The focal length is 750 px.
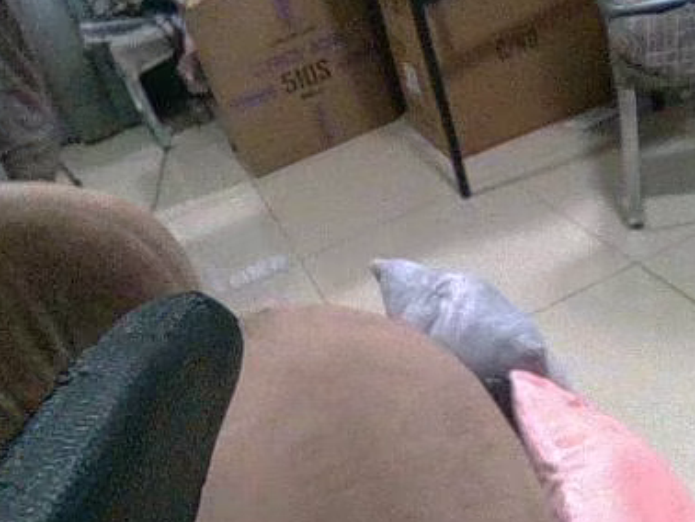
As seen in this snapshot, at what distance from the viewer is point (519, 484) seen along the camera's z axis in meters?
0.619

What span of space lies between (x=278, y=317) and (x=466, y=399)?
0.290 metres

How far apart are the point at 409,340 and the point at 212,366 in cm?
71.3

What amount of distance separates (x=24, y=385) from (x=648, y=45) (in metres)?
1.047

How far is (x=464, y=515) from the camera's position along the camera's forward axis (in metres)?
0.576

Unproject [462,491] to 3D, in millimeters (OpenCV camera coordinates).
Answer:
(93, 187, 598)

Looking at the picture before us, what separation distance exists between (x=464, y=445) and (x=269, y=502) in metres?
0.172

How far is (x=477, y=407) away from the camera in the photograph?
0.704m

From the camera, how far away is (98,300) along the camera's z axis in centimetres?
83.4

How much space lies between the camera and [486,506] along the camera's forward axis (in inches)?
23.01

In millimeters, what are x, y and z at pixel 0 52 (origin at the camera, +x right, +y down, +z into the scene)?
(-631, -381, 1453)

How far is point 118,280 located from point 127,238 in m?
0.050

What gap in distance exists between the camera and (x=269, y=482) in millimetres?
650

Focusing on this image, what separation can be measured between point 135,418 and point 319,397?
0.667 meters

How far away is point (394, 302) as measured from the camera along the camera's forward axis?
91.0cm

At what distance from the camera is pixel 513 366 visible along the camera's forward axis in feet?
2.607

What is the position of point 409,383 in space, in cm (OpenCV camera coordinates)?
(6.0, 11.9, 72.7)

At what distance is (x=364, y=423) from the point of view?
68.0 cm
